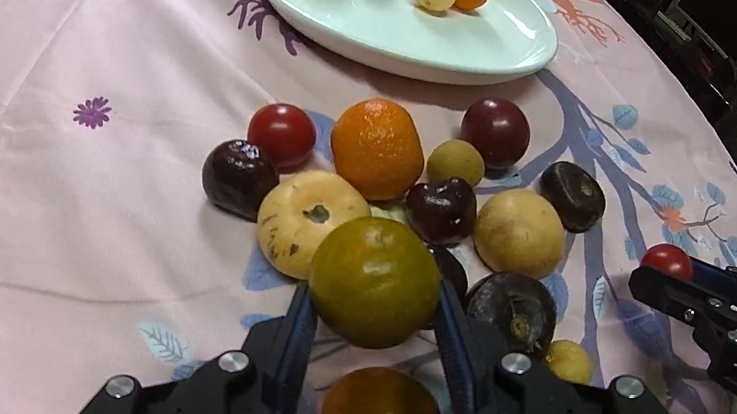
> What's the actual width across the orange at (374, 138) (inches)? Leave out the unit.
1.5
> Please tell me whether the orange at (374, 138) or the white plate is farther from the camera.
white plate
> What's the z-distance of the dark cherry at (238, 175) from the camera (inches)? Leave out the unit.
6.0
